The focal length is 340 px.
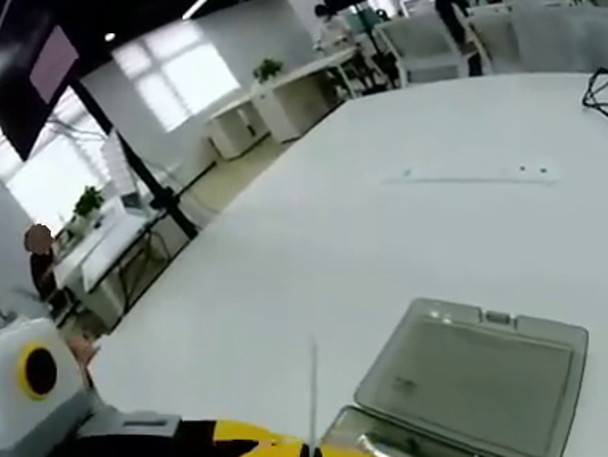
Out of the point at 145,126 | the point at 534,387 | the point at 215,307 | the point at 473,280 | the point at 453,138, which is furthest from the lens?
the point at 145,126

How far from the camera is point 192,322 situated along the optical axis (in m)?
0.504

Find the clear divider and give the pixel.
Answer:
[311, 383]

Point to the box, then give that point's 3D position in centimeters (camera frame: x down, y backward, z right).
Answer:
(478,365), at (9.9, -21.5, 13.4)

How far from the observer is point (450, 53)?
5.379ft

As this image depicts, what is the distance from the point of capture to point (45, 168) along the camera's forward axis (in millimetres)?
3474

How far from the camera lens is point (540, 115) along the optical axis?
52.0 centimetres

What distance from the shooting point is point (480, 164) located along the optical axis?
18.64 inches

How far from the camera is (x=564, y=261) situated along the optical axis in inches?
10.55

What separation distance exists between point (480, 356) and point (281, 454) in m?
0.199

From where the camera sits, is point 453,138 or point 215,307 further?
point 453,138

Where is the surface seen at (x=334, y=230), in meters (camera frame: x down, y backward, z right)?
(0.003, -0.512, 0.046)

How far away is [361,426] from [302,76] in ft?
13.121

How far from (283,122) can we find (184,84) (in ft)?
6.731

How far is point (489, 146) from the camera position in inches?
19.83

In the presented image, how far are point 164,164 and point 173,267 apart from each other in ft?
13.934

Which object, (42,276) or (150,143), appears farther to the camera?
(150,143)

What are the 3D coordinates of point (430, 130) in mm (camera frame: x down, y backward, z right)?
(-215, -655, 261)

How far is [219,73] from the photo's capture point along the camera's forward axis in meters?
4.850
